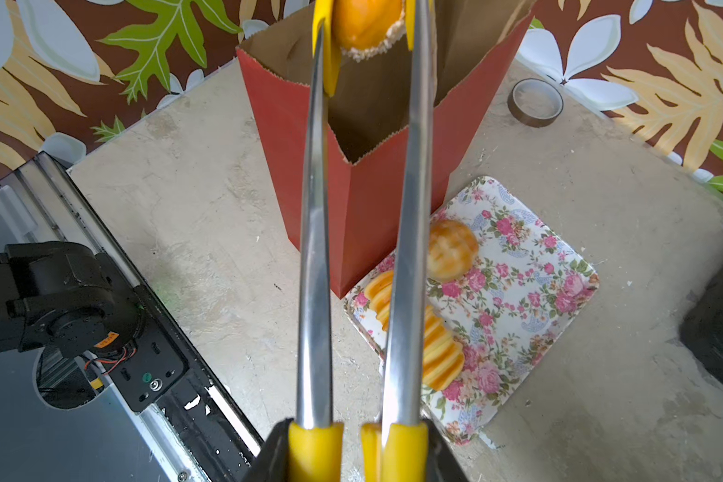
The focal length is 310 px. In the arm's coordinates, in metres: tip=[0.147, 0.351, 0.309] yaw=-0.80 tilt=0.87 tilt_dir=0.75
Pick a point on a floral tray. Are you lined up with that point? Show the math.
Floral tray: at (508, 307)
Going straight down, the gripper lands at: (352, 438)
Error right in the image ≈ 0.215 m
Error up in the image ≈ 0.120 m
Image right, in the arm's axes = (cos(yaw), sin(yaw)) = (cos(-0.80), sin(-0.80)) = (0.697, -0.717)
Image up, in the arm's axes = (-sin(yaw), cos(yaw)) = (0.717, 0.697)
Move = error right × image right + error up × image up = 0.215 × (0.697, -0.717) + 0.120 × (0.717, 0.697) = (0.236, -0.071) m
Target = tip + move = (0.147, 0.351) + (0.236, -0.071) = (0.383, 0.280) m
Length of the move = √(0.236² + (-0.071)²) = 0.246 m
Lined up (within 0.02 m)? 0.246 ≥ 0.02, so no
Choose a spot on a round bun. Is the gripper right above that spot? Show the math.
Round bun: at (453, 249)
Going straight down, the gripper lands at: (352, 438)
Error right in the image ≈ 0.131 m
Error up in the image ≈ 0.175 m
Image right, in the arm's axes = (cos(yaw), sin(yaw)) = (cos(-0.80), sin(-0.80)) = (0.697, -0.717)
Image up, in the arm's axes = (-sin(yaw), cos(yaw)) = (0.717, 0.697)
Move = error right × image right + error up × image up = 0.131 × (0.697, -0.717) + 0.175 × (0.717, 0.697) = (0.217, 0.028) m
Target = tip + move = (0.147, 0.351) + (0.217, 0.028) = (0.364, 0.379) m
Length of the move = √(0.217² + 0.028²) = 0.219 m
Lined up (within 0.02 m)? 0.219 ≥ 0.02, so no
